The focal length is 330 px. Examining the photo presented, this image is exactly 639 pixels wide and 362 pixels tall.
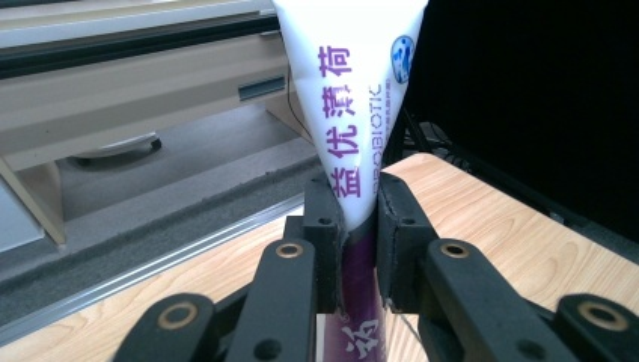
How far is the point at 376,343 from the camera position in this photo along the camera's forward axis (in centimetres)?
9.6

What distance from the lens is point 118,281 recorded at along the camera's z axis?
1.088 metres

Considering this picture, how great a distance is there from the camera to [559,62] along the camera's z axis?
0.985 metres

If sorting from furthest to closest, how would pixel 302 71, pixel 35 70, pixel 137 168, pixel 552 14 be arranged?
pixel 137 168, pixel 552 14, pixel 35 70, pixel 302 71

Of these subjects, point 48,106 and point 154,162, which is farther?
point 154,162

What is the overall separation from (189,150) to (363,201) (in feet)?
5.834

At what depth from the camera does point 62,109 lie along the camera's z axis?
1.025 m

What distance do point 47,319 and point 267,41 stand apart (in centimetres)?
120.1

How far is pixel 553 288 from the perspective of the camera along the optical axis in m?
0.330

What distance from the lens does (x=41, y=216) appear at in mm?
1133

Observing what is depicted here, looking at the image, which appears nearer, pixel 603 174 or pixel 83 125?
pixel 603 174

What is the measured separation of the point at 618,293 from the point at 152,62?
1277 mm

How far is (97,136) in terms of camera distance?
3.684 feet

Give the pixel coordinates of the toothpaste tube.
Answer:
(354, 113)

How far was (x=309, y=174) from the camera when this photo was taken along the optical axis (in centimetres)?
153.4

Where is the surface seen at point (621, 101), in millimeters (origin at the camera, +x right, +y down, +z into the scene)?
(829, -218, 893)

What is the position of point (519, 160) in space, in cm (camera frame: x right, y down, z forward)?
(76.1, -7.9, 124.2)

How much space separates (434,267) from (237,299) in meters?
0.042
